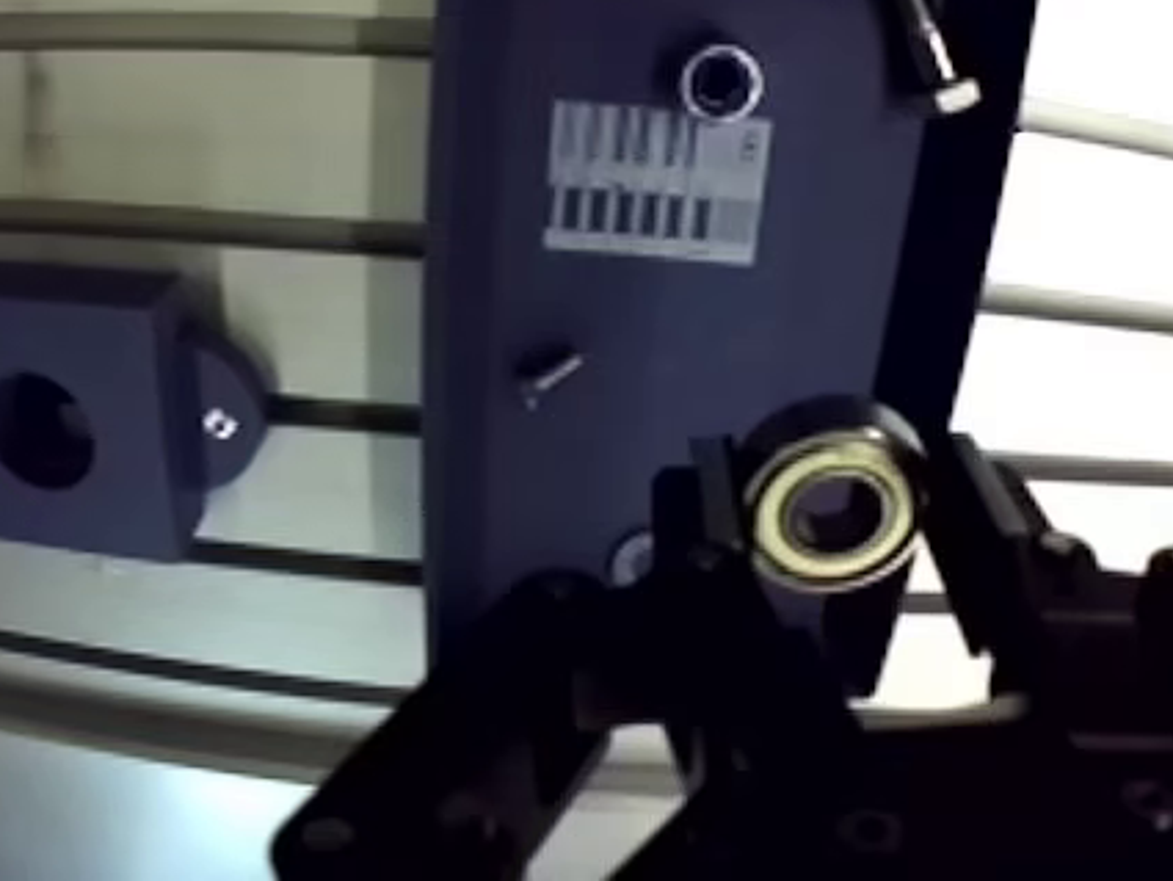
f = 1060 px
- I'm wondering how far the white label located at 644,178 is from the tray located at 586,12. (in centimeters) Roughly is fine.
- I'd say 4 centimeters.
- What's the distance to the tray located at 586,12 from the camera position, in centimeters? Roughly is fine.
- Estimated at 23 centimeters.
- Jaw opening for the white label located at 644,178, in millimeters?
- Around 36 millimeters across.
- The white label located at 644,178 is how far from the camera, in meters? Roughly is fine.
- About 0.24 meters.
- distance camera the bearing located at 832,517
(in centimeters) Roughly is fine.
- Roughly 18 centimeters from the viewpoint.
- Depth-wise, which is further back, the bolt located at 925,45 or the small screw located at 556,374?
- the small screw
